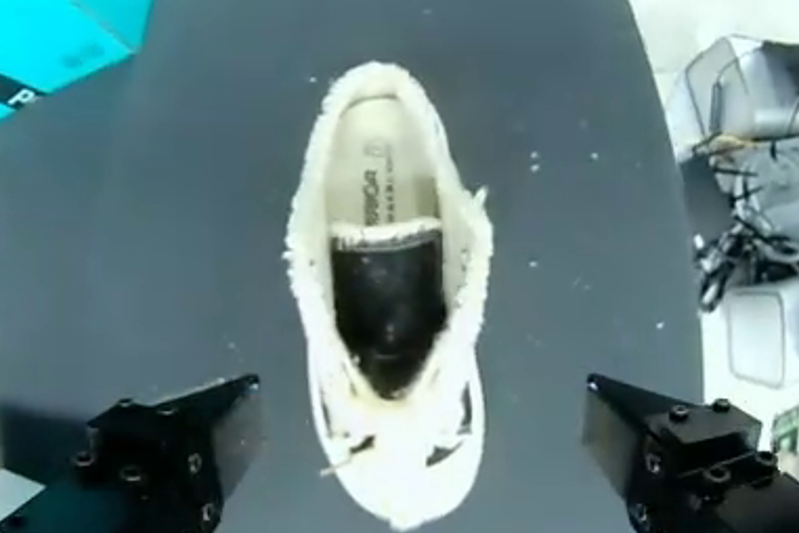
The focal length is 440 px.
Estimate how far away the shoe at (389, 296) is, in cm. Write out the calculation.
True span: about 7.9 cm
Edge pixels: (294, 296), (485, 296)
Apparent span = 485 - 294 = 191 px
Distance = focal length * true span / apparent span = 440 * 7.9 / 191 = 18.2 cm
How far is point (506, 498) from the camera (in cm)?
25.4
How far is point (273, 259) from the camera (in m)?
0.275
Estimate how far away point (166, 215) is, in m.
0.279
